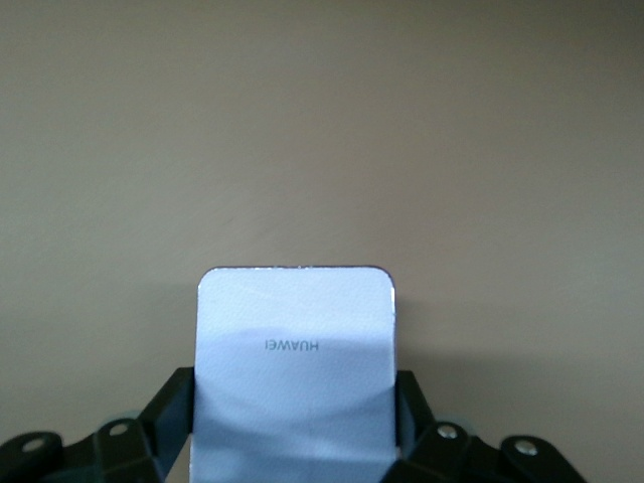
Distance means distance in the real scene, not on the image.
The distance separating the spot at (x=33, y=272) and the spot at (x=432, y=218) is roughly 219 mm.
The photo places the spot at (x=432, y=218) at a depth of 218 mm.
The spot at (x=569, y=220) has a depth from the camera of 220 mm.
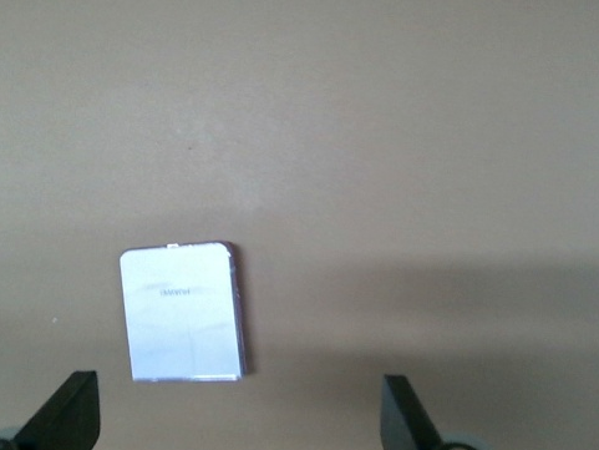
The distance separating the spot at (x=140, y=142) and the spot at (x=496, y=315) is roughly 248 mm.
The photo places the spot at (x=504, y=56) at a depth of 286 mm.
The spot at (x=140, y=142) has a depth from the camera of 312 mm.
